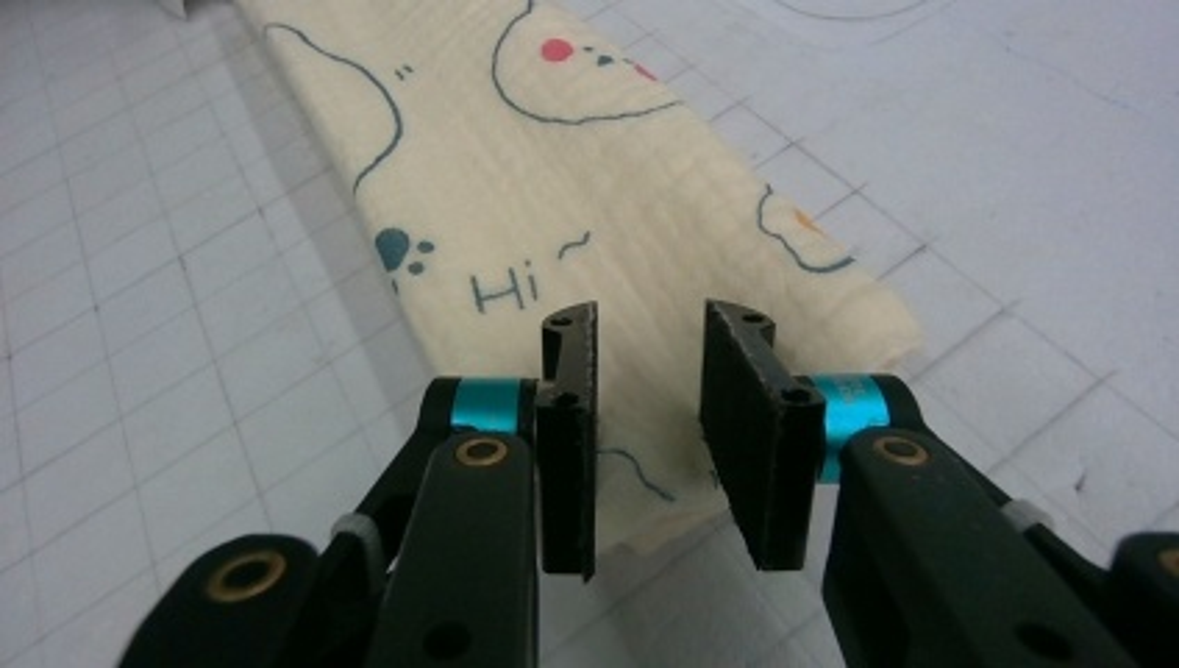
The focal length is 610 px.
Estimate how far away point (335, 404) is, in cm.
13.0
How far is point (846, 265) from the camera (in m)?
0.103
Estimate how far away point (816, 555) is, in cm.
9.9
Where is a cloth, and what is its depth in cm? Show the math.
Position in the image: (554, 193)
Opposite edges: (412, 328), (666, 90)
Size in pixels = √((666 - 412)² + (328 - 90)²) = 348 px
True size ≈ 8.2 cm
Distance = focal length × true size / size in pixels = 610 × 8.2 / 348 = 14.4 cm
